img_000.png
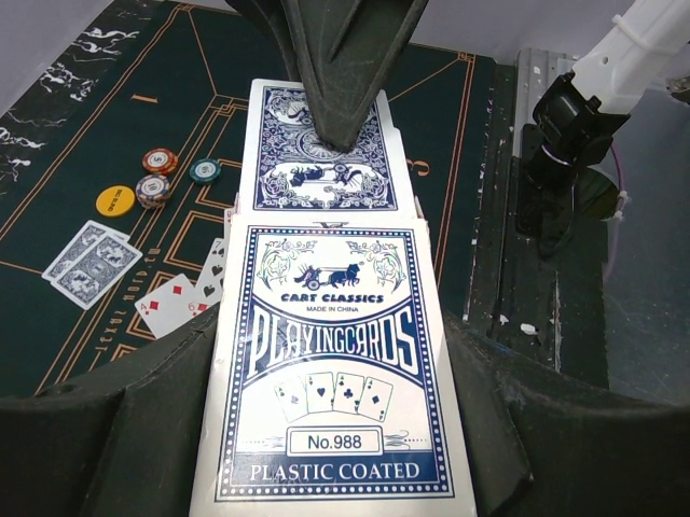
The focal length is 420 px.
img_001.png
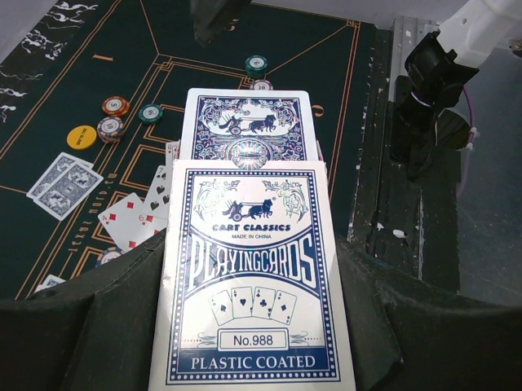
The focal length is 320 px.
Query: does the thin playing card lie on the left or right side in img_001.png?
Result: left
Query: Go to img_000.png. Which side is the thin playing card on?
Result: left
